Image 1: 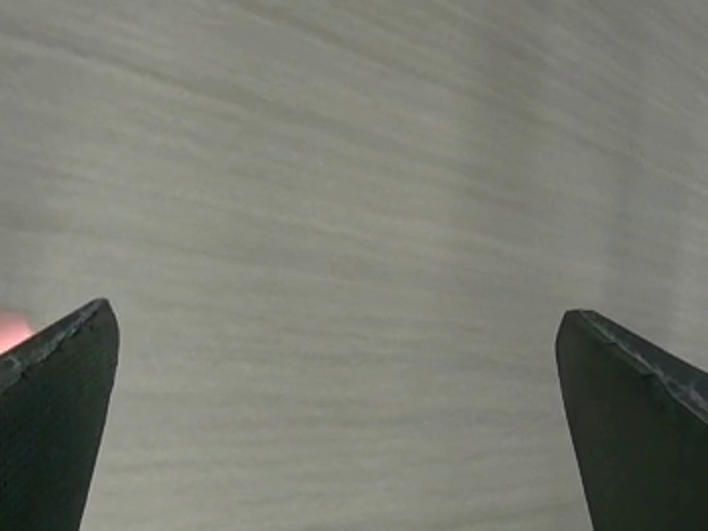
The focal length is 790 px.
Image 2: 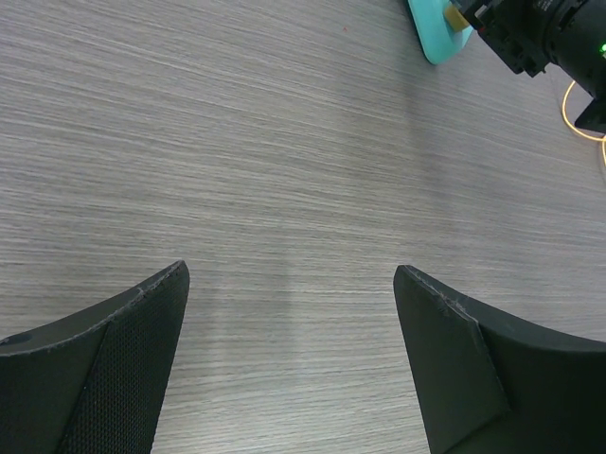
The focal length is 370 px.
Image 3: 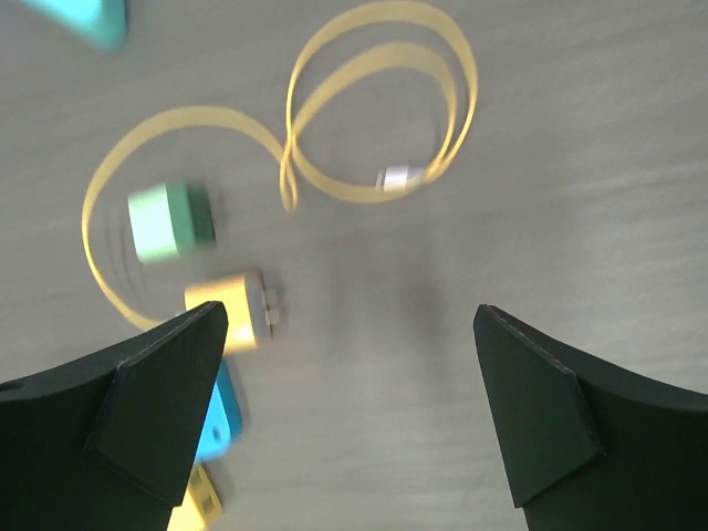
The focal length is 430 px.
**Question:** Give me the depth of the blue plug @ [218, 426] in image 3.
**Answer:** The depth is 0.280 m.

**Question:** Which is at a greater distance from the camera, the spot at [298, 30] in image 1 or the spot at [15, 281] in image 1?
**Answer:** The spot at [298, 30] in image 1 is more distant.

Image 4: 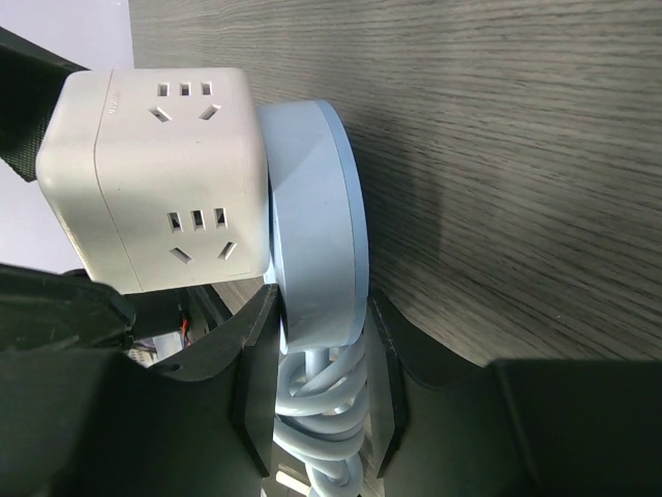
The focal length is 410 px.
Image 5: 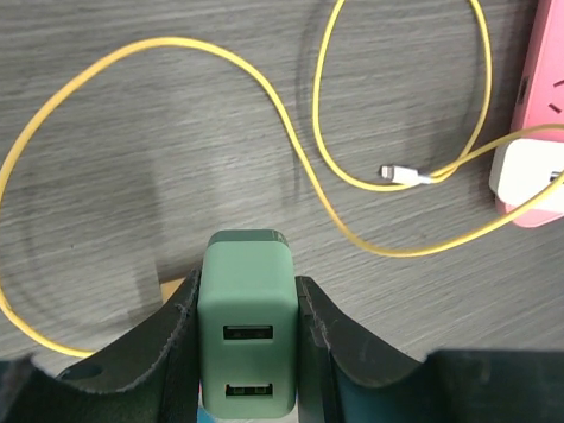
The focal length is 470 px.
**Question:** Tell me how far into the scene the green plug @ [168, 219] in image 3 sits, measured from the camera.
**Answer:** Roughly 0.283 m.

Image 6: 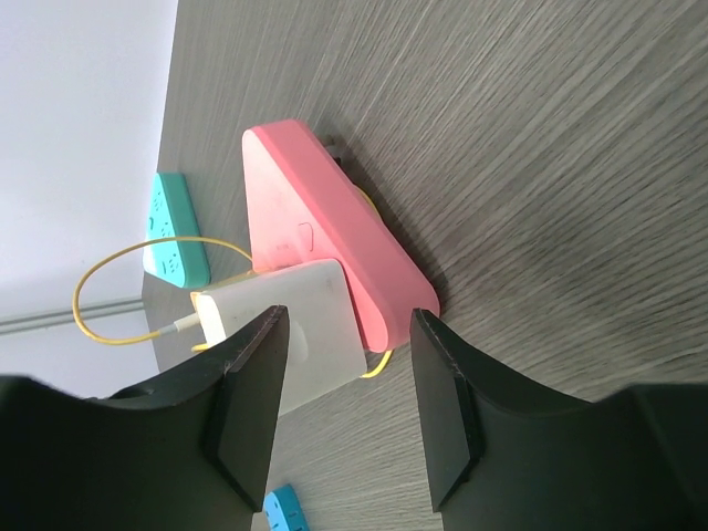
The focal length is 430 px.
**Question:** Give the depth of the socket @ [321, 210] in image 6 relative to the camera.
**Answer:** 0.194 m or so.

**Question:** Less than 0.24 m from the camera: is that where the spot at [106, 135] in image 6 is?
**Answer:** No.

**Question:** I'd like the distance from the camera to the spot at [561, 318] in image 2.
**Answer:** The spot at [561, 318] in image 2 sits about 0.360 m away.

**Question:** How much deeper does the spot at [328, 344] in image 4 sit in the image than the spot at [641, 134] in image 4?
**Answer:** Approximately 0.053 m.

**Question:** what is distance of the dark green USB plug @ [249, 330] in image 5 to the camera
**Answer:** Approximately 0.119 m.

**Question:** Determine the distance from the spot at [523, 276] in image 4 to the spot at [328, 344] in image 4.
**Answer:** It comes to 0.068 m.

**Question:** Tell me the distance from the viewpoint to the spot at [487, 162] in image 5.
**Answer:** Around 0.296 m.

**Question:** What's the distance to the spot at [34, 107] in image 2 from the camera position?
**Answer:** 0.221 m or so.

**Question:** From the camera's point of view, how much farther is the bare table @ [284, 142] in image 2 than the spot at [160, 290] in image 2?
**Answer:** Looks like 0.168 m.

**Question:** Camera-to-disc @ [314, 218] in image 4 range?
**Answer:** 0.123 m, roughly.

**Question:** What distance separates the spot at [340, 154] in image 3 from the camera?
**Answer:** Roughly 0.285 m.

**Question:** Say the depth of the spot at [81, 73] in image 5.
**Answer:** Maybe 0.178 m.

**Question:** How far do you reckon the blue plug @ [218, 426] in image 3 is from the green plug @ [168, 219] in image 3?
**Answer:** About 0.139 m.

